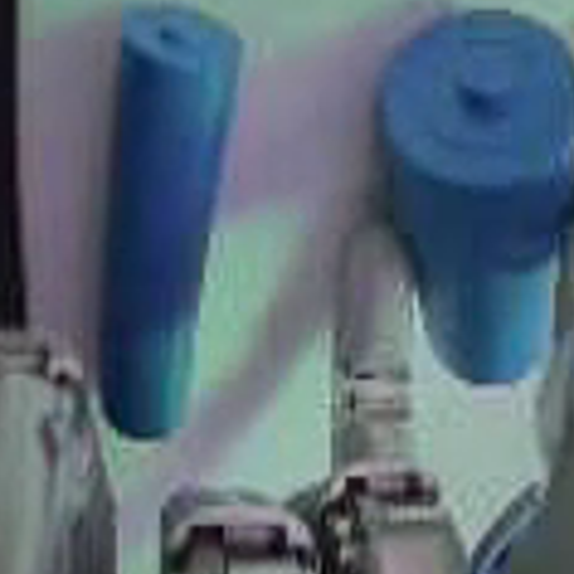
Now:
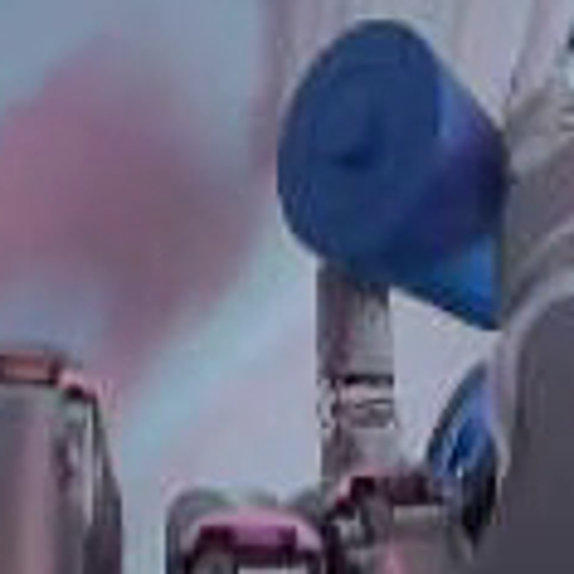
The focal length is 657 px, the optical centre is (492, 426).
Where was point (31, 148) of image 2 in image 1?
[324, 183]
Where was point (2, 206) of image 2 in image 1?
[285, 224]
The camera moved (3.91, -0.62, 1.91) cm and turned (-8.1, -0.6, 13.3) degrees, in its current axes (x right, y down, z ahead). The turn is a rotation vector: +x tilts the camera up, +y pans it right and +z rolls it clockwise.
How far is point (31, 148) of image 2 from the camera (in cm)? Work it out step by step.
Match in image 1: (324, 183)
Lens distortion: too large to triangulate
Depth ≈ 9.1 cm
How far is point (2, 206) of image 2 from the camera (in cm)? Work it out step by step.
Match in image 1: (285, 224)
Lens distortion: too large to triangulate
Depth ≈ 9.1 cm
